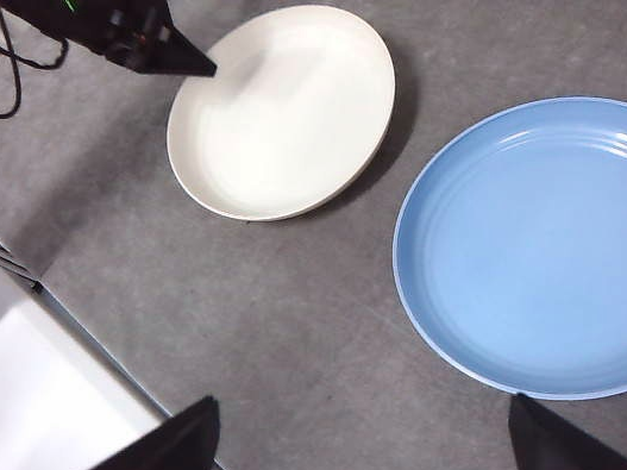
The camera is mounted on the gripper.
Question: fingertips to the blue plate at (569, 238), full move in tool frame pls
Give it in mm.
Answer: right by 130 / down by 25 / forward by 225

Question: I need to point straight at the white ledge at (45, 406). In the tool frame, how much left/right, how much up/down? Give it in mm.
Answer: left by 254 / down by 175

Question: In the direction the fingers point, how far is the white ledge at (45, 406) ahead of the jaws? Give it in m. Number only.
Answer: 0.262

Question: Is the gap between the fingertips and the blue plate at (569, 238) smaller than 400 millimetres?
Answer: yes

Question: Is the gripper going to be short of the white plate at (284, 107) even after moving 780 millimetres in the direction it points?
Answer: no

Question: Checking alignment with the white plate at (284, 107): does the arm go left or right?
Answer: left

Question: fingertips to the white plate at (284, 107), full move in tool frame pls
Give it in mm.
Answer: left by 68 / up by 46 / forward by 385

